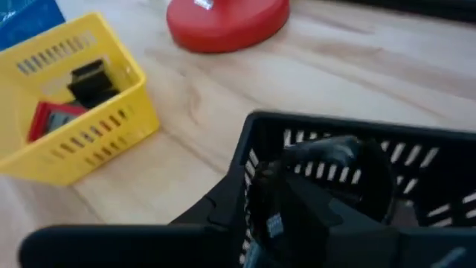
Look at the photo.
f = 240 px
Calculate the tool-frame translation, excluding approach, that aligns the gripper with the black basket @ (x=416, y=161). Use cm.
7.8 centimetres to the right, 0.3 centimetres up
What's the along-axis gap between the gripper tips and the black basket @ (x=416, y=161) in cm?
approximately 1.1 centimetres
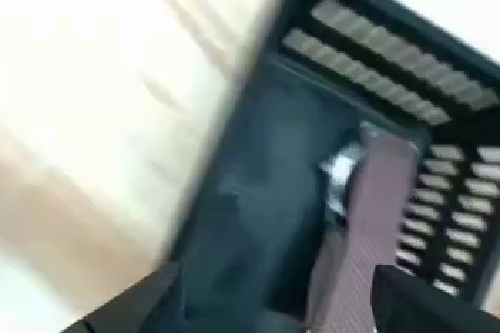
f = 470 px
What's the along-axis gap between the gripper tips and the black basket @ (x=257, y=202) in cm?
approximately 8.8 centimetres
